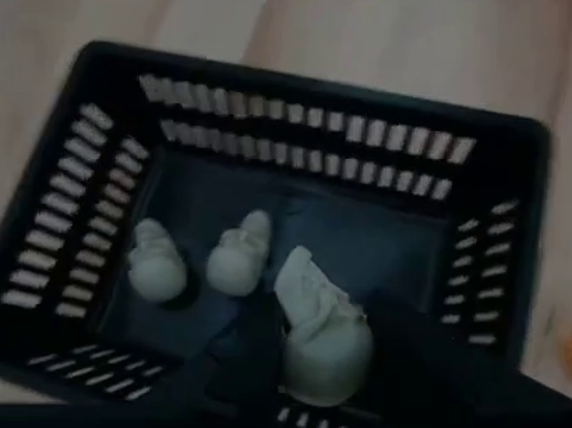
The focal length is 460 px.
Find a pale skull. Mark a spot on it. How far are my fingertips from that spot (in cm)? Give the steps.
Where the fingertips would meet: pixel (322, 311), depth ≈ 10.9 cm
Pale skull: pixel (322, 329), depth ≈ 9.7 cm
Ahead = object depth − fingertip depth = 9.7 − 10.9 = -1.2 cm
Right of the fingertips ≈ -0.1 cm
Down from the fingertips ≈ 0.2 cm
Distance = √(ahead² + right² + down²) = √((-1.2)² + (-0.1)² + 0.2²) = 1.2 cm
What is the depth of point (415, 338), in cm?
8.0
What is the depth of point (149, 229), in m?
0.182
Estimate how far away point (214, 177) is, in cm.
19.5
